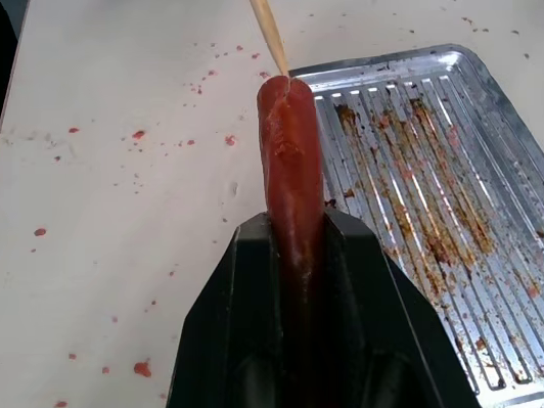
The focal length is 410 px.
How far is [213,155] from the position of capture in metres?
0.25

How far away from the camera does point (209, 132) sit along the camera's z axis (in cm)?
26.0

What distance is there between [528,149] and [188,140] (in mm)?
209

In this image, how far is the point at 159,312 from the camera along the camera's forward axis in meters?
0.21

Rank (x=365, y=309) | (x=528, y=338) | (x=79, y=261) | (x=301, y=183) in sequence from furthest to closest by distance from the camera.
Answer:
(x=79, y=261) > (x=528, y=338) > (x=301, y=183) > (x=365, y=309)

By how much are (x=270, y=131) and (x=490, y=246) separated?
17.2 centimetres

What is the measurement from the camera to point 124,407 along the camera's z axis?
193 millimetres

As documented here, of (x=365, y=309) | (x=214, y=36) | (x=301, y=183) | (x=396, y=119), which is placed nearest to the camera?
(x=365, y=309)

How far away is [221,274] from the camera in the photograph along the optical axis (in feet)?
0.24

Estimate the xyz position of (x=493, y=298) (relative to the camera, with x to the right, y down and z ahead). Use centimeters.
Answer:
(11.3, 4.8, 20.6)

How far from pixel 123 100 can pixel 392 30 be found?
203 mm

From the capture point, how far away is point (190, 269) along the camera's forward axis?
0.726ft

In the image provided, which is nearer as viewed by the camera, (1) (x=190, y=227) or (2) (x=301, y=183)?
(2) (x=301, y=183)

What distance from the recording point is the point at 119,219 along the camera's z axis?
235 mm

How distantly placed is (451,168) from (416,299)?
19.7 centimetres

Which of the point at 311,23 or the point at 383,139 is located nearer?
the point at 383,139

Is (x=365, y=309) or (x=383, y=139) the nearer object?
(x=365, y=309)

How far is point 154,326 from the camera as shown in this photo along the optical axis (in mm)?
209

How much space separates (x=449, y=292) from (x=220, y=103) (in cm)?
18.0

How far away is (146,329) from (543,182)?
0.23m

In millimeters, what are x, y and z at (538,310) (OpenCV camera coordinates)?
(133, 53, 202)

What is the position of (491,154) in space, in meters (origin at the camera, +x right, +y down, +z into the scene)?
(0.133, -0.030, 0.243)

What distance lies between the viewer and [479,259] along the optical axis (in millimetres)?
215
